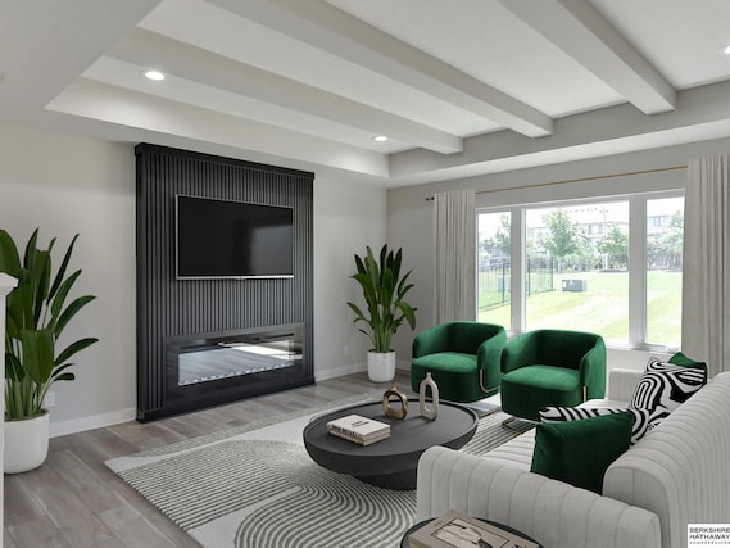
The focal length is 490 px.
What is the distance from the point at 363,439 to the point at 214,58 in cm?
246

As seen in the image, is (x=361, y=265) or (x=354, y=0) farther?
(x=361, y=265)

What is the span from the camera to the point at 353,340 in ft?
20.1

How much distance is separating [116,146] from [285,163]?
59.8 inches

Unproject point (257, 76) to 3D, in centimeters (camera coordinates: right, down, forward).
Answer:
(-72, -133, 329)

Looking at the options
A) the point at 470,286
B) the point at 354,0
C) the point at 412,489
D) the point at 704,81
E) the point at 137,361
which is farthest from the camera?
the point at 470,286

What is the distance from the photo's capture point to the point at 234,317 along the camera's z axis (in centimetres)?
479

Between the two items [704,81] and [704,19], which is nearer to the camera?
[704,19]

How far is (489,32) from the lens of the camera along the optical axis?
2751mm

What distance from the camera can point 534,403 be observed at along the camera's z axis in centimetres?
373

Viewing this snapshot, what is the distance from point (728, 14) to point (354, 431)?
2.97m

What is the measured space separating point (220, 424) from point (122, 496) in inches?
50.8

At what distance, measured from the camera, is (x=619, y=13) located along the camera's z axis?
100 inches

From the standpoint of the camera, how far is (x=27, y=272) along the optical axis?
3.17m

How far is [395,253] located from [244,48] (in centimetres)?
382

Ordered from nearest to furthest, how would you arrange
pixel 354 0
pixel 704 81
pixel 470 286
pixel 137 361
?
pixel 354 0, pixel 704 81, pixel 137 361, pixel 470 286

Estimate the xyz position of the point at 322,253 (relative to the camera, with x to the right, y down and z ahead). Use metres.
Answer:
(-0.50, -0.24, 5.76)

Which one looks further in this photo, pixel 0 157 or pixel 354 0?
pixel 0 157

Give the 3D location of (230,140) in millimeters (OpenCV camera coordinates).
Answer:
(-1163, -1153, 4246)

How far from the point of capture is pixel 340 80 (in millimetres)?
3420

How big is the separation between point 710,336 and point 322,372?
3.81 meters

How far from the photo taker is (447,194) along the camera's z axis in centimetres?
573

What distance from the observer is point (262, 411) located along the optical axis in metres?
4.45
